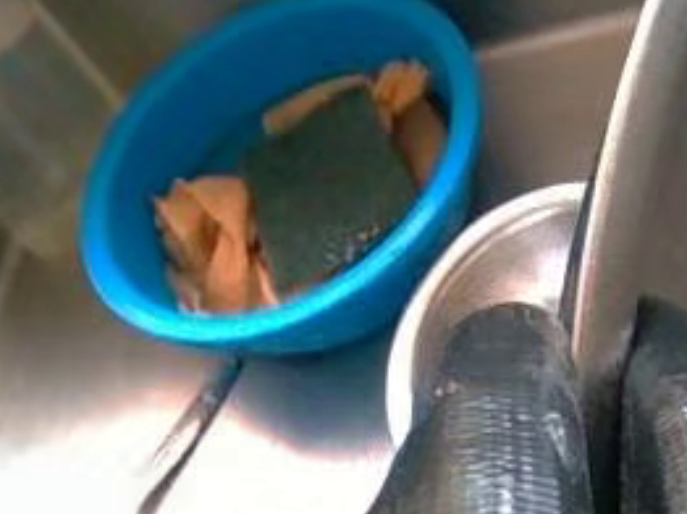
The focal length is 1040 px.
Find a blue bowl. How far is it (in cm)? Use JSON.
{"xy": [190, 121], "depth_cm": 43.1}
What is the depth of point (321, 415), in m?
0.375
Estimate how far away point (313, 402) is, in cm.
37.8
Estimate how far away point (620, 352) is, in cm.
8.7
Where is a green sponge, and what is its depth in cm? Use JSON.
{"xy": [329, 182], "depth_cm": 40.4}
